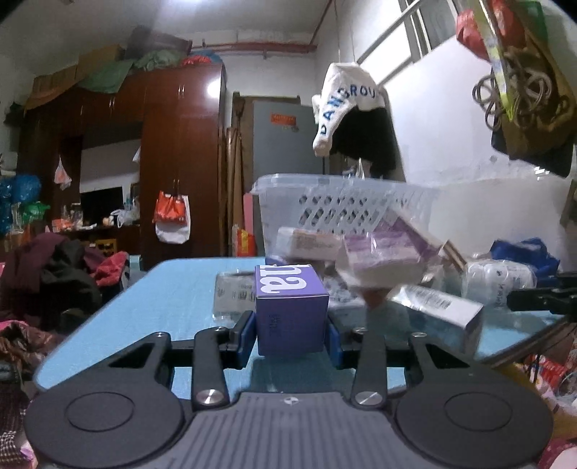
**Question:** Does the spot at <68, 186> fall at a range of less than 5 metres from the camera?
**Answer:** yes

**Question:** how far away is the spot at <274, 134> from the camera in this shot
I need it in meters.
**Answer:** 2.68

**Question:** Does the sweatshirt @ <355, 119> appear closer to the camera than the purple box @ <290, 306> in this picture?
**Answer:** no

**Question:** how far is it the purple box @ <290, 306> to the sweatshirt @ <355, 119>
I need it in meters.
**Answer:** 1.48

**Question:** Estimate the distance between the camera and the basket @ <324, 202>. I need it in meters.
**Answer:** 0.34

